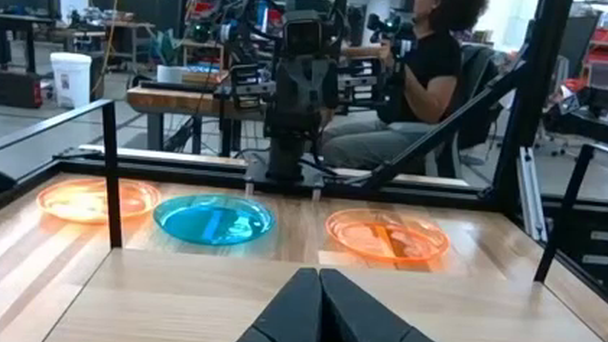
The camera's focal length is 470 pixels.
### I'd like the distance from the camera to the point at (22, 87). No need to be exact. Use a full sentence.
The point at (22, 87) is at a depth of 459 cm.

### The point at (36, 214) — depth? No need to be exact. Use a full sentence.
From the lens, the point at (36, 214) is about 60 cm away.

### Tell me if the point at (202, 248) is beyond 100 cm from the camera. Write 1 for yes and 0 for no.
0

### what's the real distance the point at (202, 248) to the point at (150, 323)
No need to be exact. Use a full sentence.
The direct distance between the point at (202, 248) and the point at (150, 323) works out to 23 cm.

